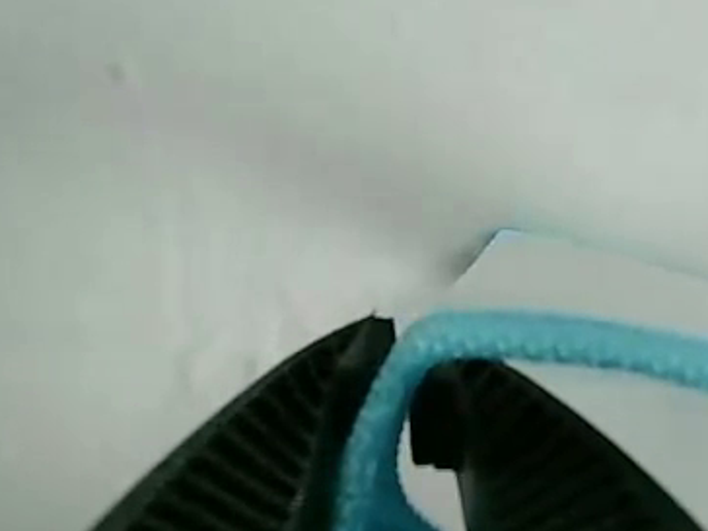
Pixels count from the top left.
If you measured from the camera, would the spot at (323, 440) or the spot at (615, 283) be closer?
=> The spot at (323, 440)
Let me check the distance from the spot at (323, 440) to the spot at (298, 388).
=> About 0.4 inches
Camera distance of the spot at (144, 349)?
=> About 11.2 inches
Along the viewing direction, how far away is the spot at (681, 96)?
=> About 10.8 inches
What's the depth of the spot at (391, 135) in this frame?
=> About 10.9 inches
